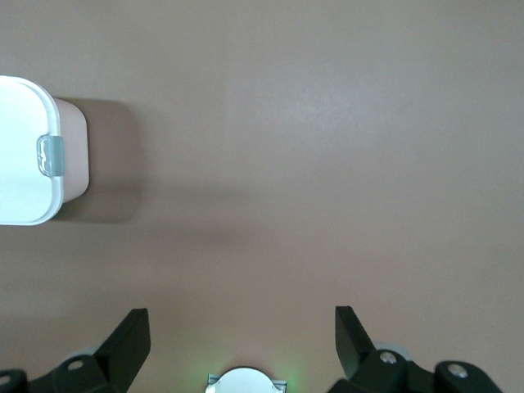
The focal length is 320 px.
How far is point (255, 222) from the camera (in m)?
0.676
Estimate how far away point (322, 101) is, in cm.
62.8
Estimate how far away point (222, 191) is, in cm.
66.5
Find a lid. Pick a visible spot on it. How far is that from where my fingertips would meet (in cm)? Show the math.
Where the fingertips would meet: pixel (243, 313), depth: about 16.4 cm
Lid: pixel (31, 143), depth: about 49.4 cm
Forward = object depth - fingertip depth = 49.4 - 16.4 = 33.0 cm
Right of the fingertips: about -35.5 cm
Down from the fingertips: about -14.5 cm
Straight-line distance = sqrt(forward^2 + right^2 + down^2) = sqrt(33.0^2 + (-35.5)^2 + (-14.5)^2) = 50.6 cm
